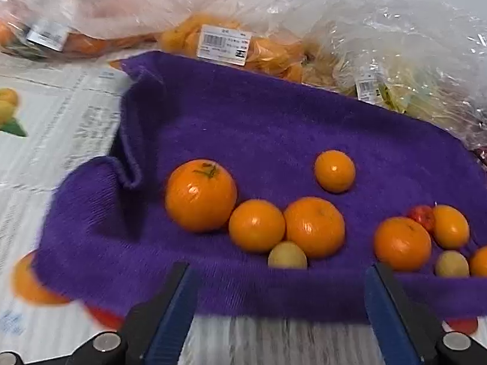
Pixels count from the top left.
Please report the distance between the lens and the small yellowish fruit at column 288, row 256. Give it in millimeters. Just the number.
210

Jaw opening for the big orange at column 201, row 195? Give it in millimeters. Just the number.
44

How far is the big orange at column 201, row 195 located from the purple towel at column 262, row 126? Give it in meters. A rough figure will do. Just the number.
0.14

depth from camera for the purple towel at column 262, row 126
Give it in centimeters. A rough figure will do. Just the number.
33

